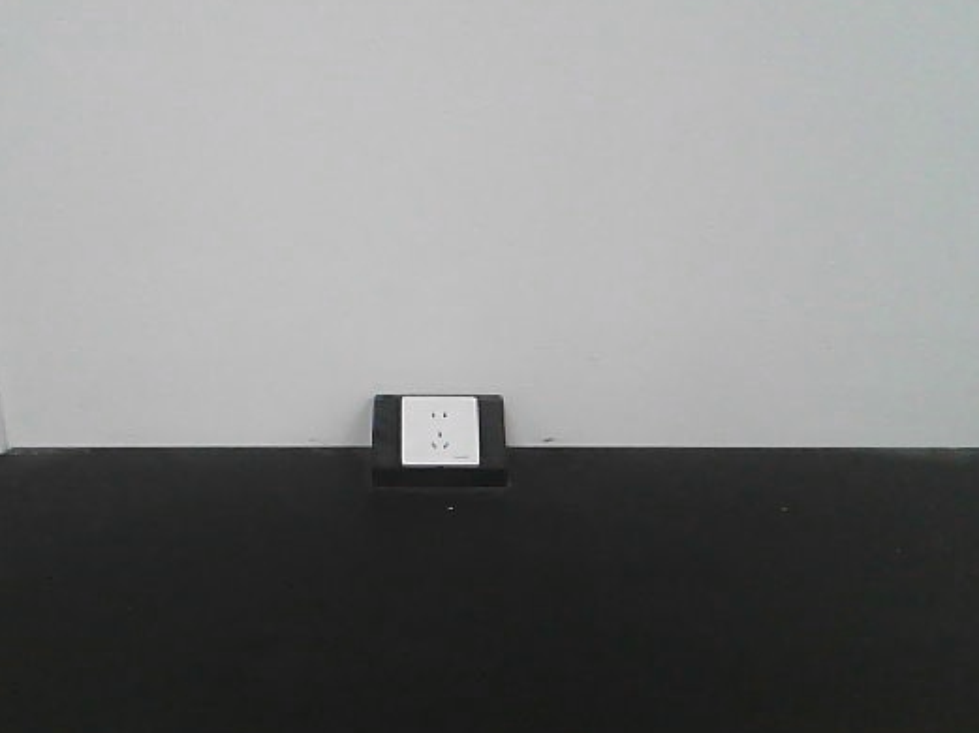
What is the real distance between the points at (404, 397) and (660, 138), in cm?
38.6
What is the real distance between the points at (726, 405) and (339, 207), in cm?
49.5
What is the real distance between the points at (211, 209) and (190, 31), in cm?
17.3
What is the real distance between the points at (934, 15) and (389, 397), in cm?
65.9
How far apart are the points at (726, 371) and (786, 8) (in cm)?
37.9
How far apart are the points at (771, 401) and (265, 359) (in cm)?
58.3
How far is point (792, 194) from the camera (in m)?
0.97
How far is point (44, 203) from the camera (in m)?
0.97
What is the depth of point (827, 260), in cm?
99.9
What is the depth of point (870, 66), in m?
0.91
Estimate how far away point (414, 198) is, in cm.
96.2
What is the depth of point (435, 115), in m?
0.92
